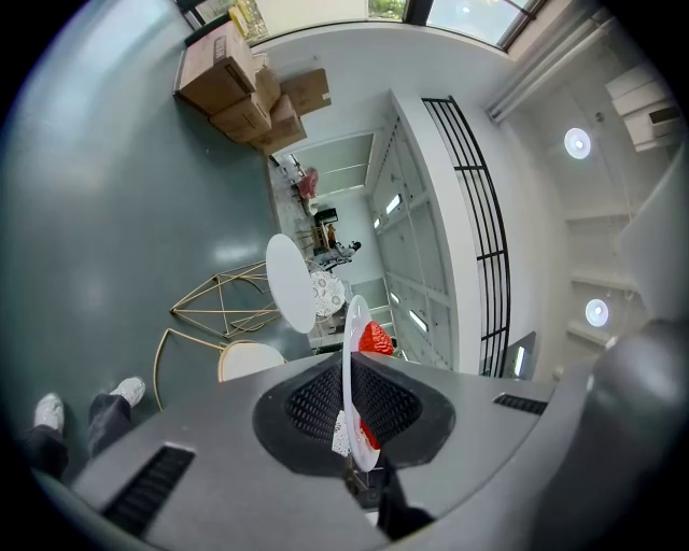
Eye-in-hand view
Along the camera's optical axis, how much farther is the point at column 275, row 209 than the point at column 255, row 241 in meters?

Roughly 0.94 meters farther from the camera.

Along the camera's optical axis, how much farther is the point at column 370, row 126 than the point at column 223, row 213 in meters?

Roughly 1.56 meters farther from the camera.

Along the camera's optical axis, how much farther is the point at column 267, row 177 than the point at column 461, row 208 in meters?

Roughly 0.30 meters farther from the camera.

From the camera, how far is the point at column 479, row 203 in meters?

Roughly 2.05 meters.

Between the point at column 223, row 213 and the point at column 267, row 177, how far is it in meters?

That's roughly 1.53 meters.

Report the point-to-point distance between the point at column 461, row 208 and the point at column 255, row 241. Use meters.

Best guess: 2.67 meters.

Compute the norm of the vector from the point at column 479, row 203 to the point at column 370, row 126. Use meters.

Straight line: 2.63 meters.

